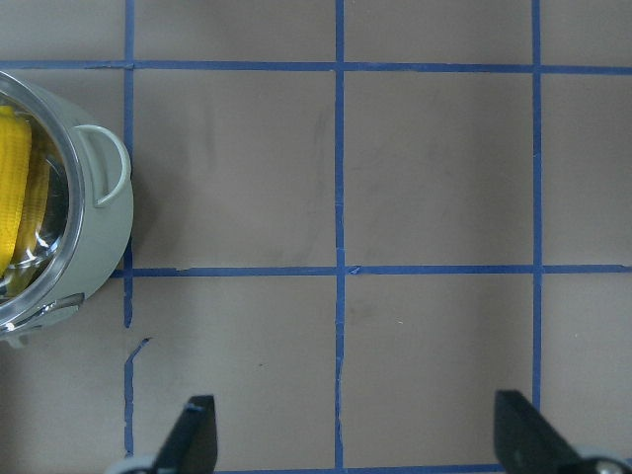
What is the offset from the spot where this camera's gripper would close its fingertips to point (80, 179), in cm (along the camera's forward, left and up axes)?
(23.1, 21.4, 10.9)

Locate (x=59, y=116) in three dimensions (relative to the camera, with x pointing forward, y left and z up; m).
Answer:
(0.392, 0.221, 0.105)

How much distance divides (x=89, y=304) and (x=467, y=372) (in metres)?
0.445

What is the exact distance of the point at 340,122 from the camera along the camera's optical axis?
0.532m

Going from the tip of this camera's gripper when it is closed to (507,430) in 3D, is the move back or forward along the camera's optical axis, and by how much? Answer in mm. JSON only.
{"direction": "back", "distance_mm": 25}

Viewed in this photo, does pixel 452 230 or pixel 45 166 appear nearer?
pixel 45 166

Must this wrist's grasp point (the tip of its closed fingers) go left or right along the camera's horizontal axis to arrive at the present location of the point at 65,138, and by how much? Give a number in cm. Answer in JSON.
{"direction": "left", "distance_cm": 22.6}

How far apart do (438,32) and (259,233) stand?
1.036 ft

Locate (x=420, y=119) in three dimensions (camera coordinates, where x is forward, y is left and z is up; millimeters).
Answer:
(536, -120, 139)

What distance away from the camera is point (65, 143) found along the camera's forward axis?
1.281ft

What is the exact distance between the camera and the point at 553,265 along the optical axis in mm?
545

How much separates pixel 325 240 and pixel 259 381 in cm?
18.1

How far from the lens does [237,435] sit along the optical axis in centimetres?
53.2

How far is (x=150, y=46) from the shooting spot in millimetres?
523

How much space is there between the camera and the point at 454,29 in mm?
537

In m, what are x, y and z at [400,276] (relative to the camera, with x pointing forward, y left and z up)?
(0.536, -0.097, -0.044)

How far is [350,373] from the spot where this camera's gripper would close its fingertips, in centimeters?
38.8

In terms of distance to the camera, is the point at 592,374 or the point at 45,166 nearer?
the point at 45,166

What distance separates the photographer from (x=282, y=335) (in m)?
0.533

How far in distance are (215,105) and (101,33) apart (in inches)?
6.03

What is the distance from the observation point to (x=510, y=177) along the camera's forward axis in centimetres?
54.1

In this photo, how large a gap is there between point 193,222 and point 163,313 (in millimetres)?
110

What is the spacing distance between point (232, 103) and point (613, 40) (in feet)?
1.509

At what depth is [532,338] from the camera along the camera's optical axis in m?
0.544
